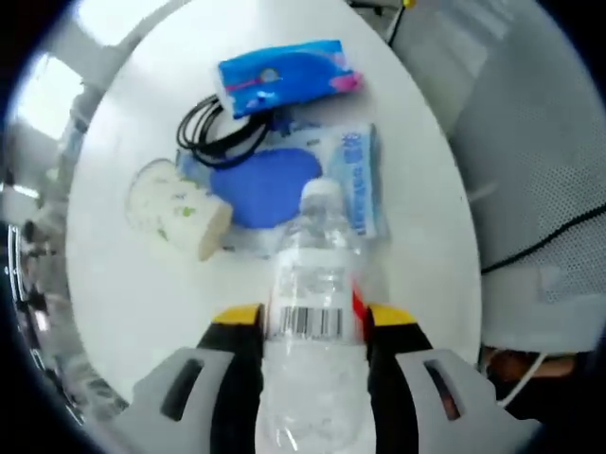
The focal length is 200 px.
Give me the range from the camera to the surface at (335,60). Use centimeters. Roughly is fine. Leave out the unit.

16

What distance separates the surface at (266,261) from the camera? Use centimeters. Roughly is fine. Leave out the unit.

18

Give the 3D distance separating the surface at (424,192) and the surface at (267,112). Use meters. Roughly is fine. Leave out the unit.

0.16

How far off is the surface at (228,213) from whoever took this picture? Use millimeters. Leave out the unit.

160

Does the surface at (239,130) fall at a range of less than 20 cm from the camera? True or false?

true

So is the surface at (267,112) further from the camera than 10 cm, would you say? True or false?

true

